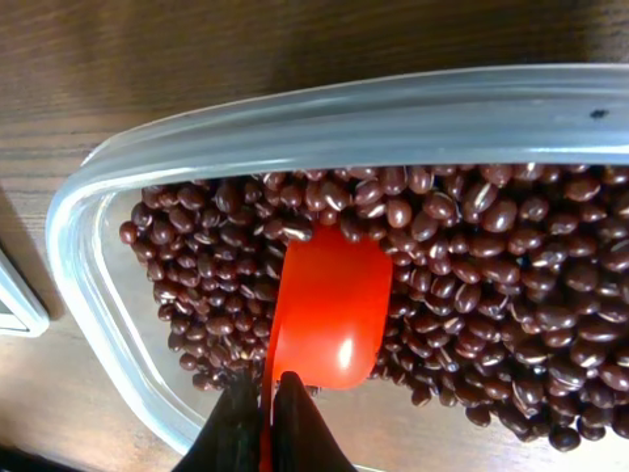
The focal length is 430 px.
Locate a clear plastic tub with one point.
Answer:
(108, 197)

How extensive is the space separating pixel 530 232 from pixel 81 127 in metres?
0.174

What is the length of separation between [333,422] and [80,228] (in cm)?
18.3

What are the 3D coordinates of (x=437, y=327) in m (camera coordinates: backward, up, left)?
(-0.119, -0.025, -0.033)

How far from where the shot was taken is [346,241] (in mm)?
106

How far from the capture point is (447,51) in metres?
0.124

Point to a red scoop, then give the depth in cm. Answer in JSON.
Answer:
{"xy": [332, 315], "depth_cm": 10.3}

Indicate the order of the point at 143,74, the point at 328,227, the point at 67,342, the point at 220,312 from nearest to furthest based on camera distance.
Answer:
the point at 328,227 → the point at 220,312 → the point at 143,74 → the point at 67,342

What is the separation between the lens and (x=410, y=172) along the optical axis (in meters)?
0.091

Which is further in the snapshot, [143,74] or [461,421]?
[461,421]

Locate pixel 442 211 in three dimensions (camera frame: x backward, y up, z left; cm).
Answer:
(-9.4, 0.5, -2.7)

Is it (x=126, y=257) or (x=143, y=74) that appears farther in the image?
(x=143, y=74)

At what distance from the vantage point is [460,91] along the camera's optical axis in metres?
0.065

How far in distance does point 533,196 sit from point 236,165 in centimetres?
6.1

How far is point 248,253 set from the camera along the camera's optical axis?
11.6cm

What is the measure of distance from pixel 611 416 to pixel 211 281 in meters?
0.110

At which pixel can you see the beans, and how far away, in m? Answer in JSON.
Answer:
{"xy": [488, 289], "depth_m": 0.109}

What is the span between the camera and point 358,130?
0.068 metres

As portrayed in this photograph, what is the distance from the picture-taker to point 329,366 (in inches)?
4.18

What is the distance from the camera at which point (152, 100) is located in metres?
0.159
